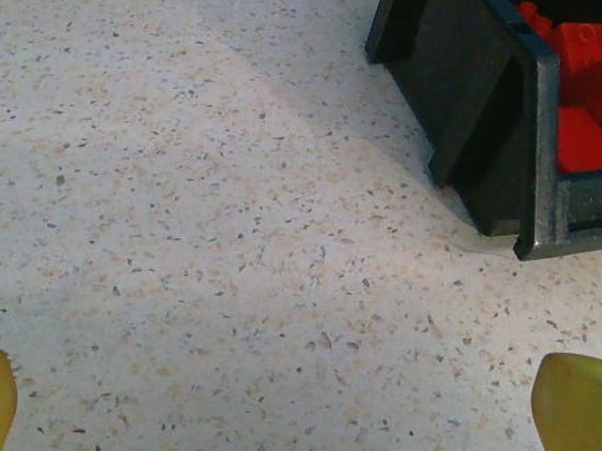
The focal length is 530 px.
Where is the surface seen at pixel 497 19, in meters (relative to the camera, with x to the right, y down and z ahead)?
(0.067, -0.071, 0.179)

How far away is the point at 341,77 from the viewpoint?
0.902 feet

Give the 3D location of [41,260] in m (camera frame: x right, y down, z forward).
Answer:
(-0.093, 0.013, 0.181)

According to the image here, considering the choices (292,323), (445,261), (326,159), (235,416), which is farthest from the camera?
(326,159)

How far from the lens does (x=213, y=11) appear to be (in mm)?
296

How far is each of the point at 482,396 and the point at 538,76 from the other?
10.5 centimetres

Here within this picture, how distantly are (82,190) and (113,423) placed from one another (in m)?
0.093

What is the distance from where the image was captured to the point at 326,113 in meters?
0.255

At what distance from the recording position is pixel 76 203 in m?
0.199

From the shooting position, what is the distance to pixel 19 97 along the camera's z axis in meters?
0.229

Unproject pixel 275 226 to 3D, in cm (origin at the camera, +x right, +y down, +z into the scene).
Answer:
(-1.0, 0.0, 20.8)

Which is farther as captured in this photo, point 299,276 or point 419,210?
point 419,210

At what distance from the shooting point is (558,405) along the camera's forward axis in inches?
3.58

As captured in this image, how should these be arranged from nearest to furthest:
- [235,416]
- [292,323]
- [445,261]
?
[235,416]
[292,323]
[445,261]

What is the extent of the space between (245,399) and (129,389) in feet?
0.117

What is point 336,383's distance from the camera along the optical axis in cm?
17.4

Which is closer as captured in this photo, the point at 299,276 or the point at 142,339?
the point at 142,339

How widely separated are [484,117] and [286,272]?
0.093 meters

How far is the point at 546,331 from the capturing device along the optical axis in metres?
0.200

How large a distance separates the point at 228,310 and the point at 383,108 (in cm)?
13.7

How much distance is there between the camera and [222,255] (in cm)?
19.6

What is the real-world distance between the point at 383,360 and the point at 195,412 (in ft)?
0.210

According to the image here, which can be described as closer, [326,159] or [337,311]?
[337,311]
